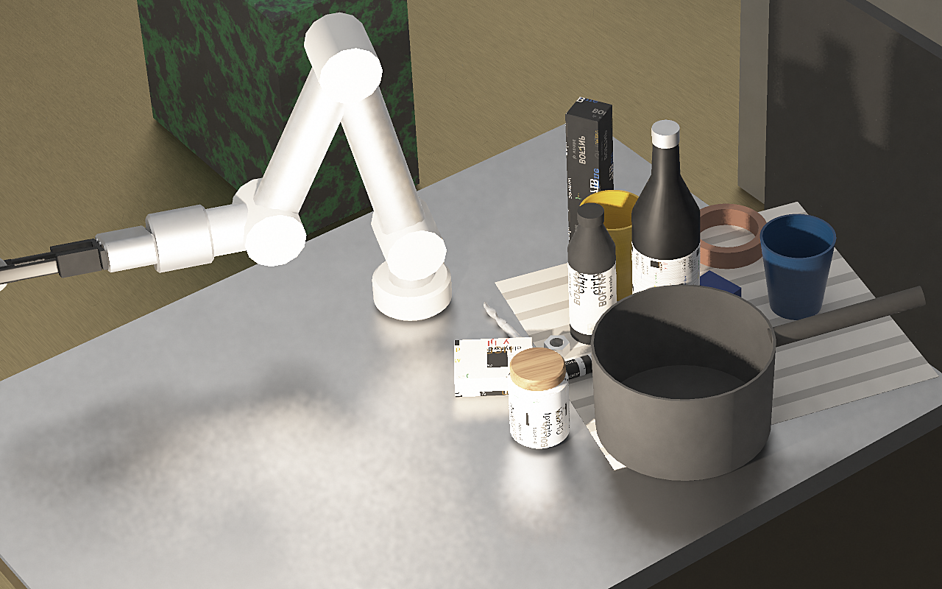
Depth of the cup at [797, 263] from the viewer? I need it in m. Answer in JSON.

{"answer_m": 3.19}

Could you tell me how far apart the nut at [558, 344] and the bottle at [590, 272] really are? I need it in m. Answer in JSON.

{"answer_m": 0.11}

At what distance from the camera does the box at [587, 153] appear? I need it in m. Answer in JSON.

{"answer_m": 3.28}

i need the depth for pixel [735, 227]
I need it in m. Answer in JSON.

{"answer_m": 3.40}

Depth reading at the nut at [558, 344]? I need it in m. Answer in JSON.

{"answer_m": 3.23}

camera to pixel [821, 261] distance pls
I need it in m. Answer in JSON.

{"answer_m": 3.19}

